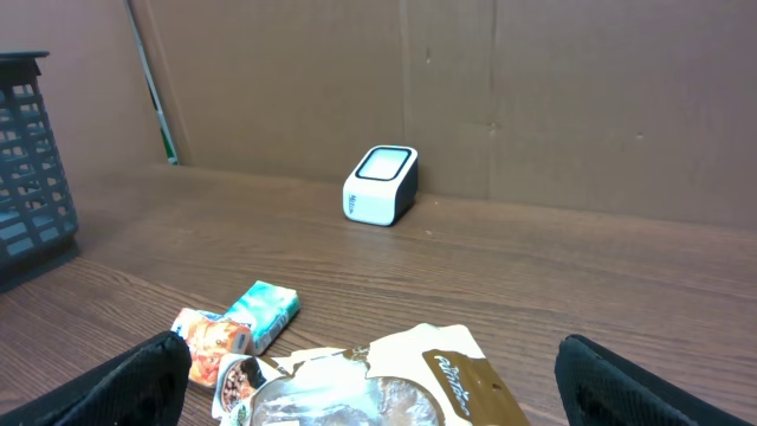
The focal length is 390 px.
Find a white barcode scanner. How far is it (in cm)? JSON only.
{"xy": [380, 191], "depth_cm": 55.9}
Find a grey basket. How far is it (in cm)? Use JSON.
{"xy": [38, 214], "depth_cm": 49.8}
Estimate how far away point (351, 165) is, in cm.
74.0
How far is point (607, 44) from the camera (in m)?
0.48
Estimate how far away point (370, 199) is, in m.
0.57
